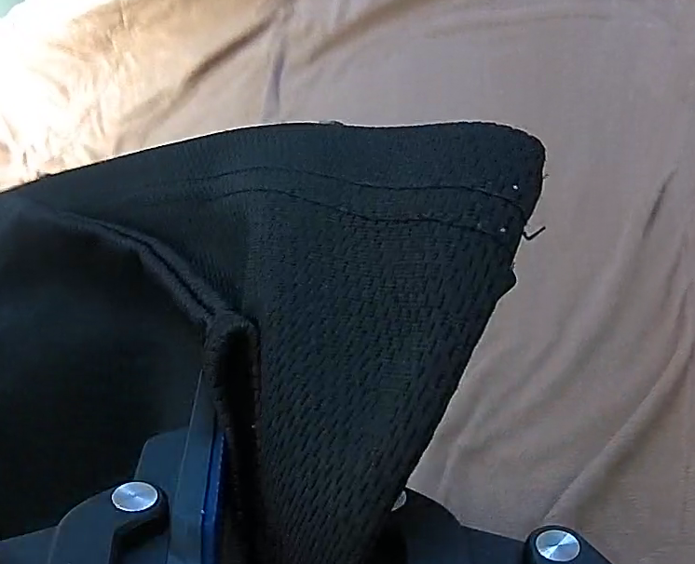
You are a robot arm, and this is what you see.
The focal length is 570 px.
est. distance the point at [685, 53] to the point at [247, 5] (cm):
58
the point at [685, 53] vs the point at [511, 478] closest:
point at [511, 478]
the point at [411, 18] to the point at [688, 477] dist (cm):
49
range to the point at [411, 18] (cm):
54
the point at [688, 477] depth value (cm):
19
